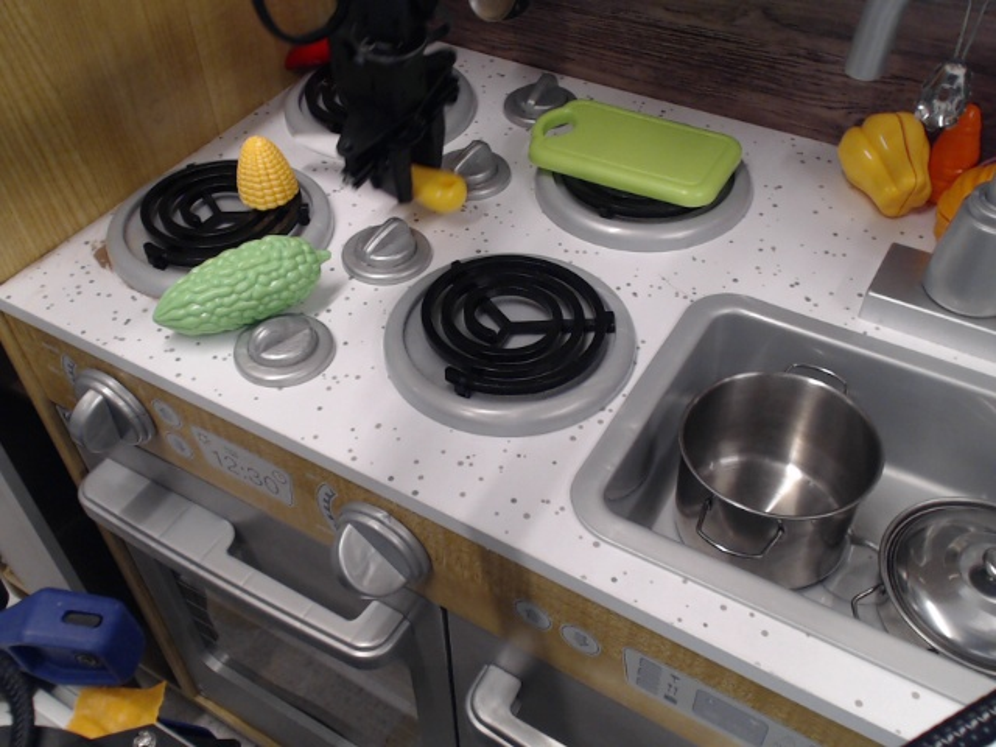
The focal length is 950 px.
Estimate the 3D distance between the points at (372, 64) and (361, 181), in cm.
6.6
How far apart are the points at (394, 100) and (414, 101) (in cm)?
2.0
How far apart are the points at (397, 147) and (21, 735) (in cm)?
36.7
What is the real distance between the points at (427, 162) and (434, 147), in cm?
1.9
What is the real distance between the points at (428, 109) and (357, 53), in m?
0.070
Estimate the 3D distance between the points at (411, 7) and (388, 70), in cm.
3.6
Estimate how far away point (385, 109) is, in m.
0.524
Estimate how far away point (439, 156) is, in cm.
58.6
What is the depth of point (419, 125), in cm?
56.6
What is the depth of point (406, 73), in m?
0.508
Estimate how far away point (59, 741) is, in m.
0.254
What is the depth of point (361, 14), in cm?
47.5
